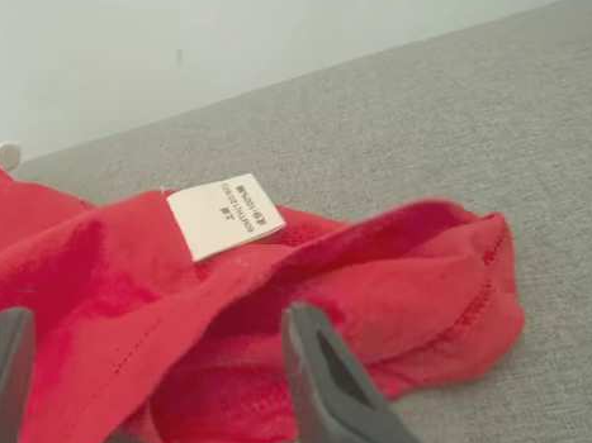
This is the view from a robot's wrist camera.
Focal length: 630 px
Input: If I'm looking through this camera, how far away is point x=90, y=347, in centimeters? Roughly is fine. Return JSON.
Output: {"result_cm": 17}
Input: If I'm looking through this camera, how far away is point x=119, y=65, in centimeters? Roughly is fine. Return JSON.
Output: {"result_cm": 57}
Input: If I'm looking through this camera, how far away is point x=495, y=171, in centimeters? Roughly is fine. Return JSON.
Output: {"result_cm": 25}
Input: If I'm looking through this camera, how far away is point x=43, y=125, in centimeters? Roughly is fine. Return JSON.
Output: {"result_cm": 59}
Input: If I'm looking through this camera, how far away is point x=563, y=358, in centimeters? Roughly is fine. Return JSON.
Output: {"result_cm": 17}
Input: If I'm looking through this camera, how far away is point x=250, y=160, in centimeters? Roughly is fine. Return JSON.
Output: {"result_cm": 31}
